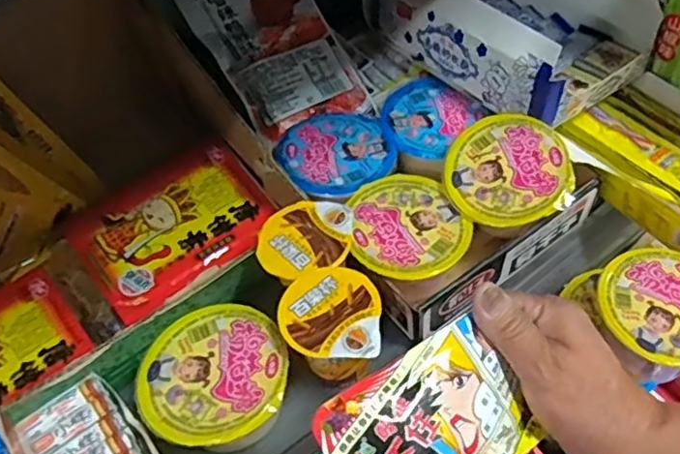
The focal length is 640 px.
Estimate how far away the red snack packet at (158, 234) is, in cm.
50.8
